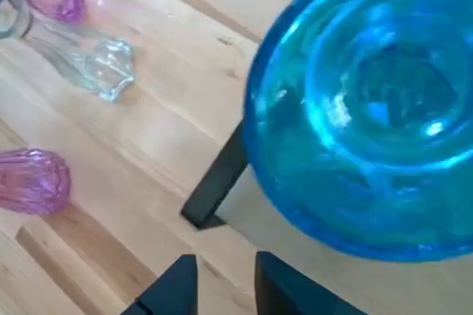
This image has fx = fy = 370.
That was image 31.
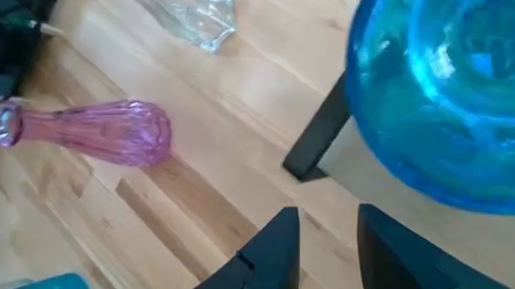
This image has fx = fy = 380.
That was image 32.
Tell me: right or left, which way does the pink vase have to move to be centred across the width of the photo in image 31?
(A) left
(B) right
(B) right
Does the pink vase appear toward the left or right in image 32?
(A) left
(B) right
(A) left
